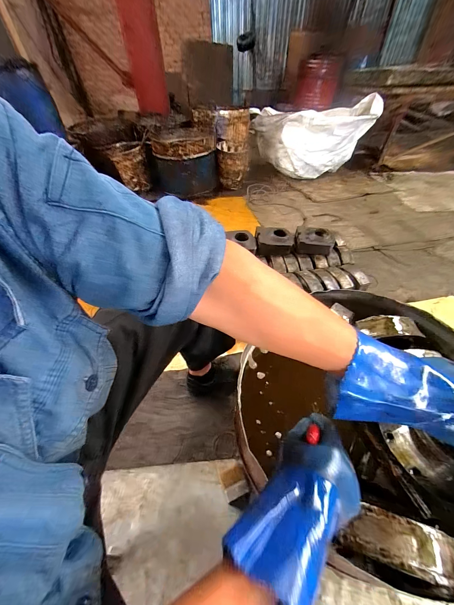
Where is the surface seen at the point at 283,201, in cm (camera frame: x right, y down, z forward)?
(53.1, -94.8, 218.7)

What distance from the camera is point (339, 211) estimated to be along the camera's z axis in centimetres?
200.9

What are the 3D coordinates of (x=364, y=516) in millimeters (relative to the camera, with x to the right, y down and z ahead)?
(207, 321, 349)

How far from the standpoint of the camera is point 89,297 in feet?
0.699

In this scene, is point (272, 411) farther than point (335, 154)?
No

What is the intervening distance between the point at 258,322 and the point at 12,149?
23.0 cm

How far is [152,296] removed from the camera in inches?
8.08

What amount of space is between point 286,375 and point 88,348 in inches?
18.08

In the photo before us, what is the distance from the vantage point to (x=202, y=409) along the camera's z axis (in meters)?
0.849

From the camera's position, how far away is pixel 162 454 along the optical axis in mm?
757

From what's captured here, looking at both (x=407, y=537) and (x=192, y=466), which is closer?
(x=407, y=537)

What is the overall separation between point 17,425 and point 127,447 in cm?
70.5

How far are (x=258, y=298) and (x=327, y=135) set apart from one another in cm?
263.9

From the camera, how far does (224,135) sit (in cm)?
226.0

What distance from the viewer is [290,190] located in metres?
2.390

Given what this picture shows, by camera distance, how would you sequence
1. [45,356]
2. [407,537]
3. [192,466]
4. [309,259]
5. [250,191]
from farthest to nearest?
[250,191], [309,259], [192,466], [407,537], [45,356]

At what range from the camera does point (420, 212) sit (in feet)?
6.649

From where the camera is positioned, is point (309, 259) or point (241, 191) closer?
point (309, 259)

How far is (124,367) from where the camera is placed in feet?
1.554

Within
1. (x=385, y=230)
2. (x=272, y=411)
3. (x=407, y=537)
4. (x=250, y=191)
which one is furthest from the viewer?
(x=250, y=191)

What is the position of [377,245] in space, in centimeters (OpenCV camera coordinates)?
(105.7, -40.1, 163.4)

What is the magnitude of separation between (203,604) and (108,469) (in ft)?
2.283

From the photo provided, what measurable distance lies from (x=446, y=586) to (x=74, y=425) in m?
0.508
